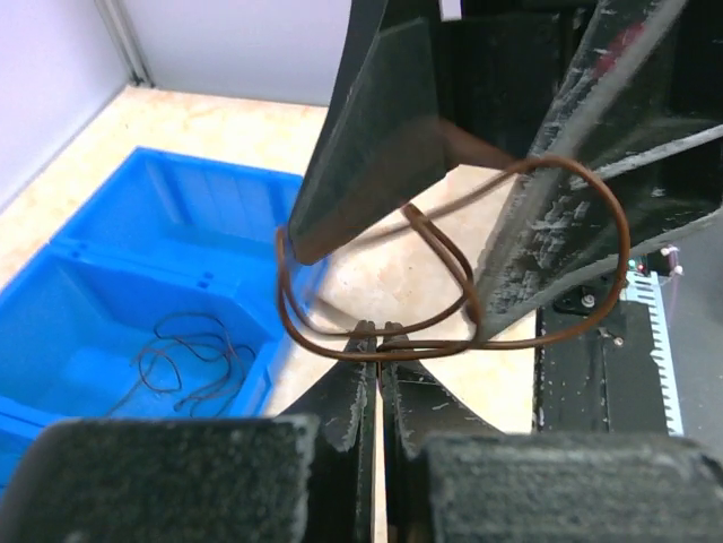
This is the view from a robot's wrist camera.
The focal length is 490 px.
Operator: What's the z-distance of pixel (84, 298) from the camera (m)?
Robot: Somewhere near 0.510 m.
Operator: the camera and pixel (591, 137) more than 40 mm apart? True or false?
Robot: True
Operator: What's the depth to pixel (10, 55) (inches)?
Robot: It's 26.9 in away.
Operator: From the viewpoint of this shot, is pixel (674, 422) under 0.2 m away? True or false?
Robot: False
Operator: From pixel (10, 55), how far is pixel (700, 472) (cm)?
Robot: Close to 87.9 cm.
